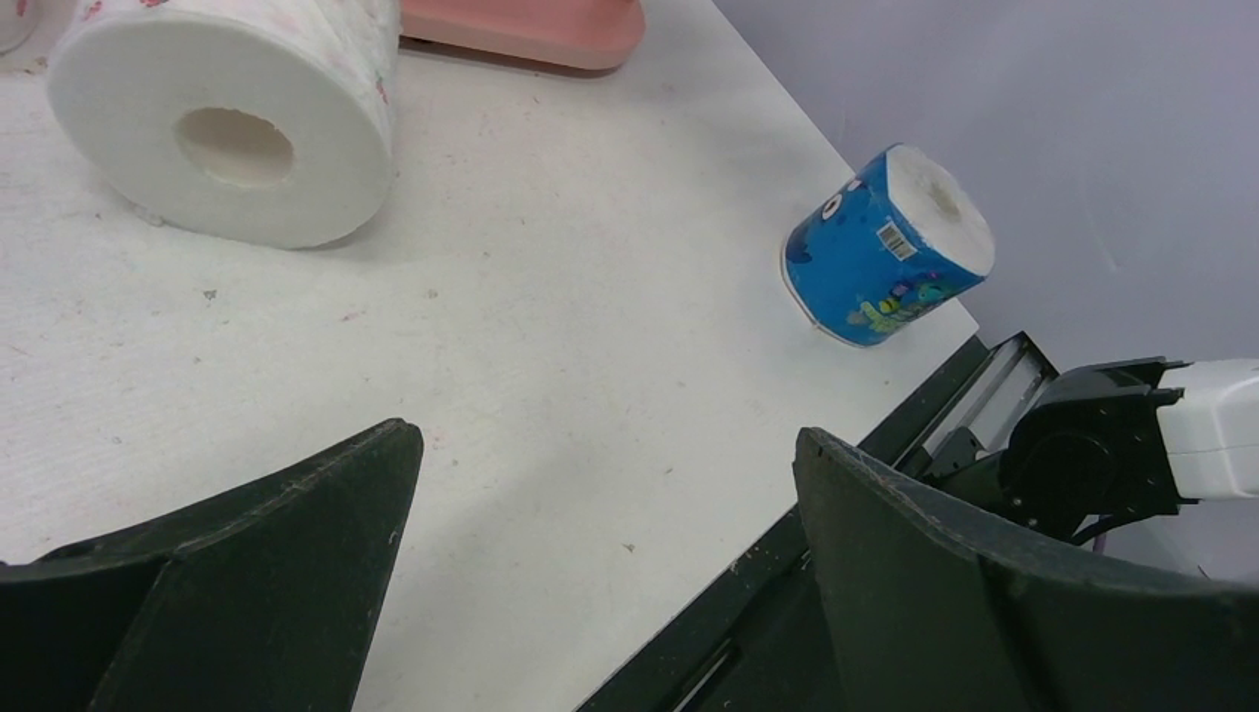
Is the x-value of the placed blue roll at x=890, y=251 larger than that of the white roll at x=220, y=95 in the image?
yes

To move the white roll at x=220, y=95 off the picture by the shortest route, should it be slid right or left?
left

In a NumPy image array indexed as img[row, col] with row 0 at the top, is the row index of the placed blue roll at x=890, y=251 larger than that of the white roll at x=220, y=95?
yes

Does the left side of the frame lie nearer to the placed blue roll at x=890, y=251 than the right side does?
no

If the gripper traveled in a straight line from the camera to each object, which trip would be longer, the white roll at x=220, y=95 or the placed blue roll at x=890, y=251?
the placed blue roll

